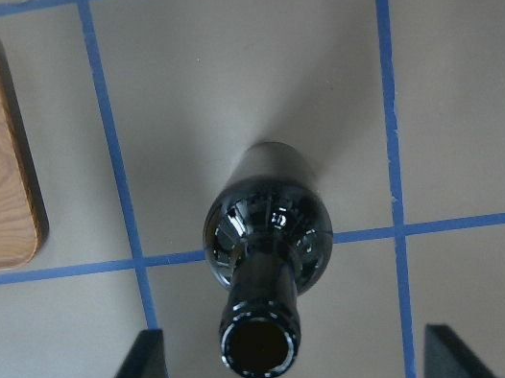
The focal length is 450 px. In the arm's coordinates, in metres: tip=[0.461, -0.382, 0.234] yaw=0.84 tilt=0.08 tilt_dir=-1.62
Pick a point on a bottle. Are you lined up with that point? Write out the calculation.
Bottle: at (268, 234)
Where the gripper would land: (291, 335)
Error right in the picture ≈ -0.010 m
Error up in the picture ≈ 0.018 m
Picture right, in the arm's axes = (cos(yaw), sin(yaw)) = (cos(0.84), sin(0.84)) = (0.667, 0.745)
Picture up, in the arm's axes = (-sin(yaw), cos(yaw)) = (-0.745, 0.667)
Move = error right × picture right + error up × picture up = -0.010 × (0.667, 0.745) + 0.018 × (-0.745, 0.667) = (-0.020, 0.005) m
New position = tip + move = (0.461, -0.382) + (-0.020, 0.005) = (0.441, -0.377) m
Length of the move = √((-0.020)² + 0.005²) = 0.021 m
Lined up (within 0.02 m)? 0.021 ≥ 0.02, so no
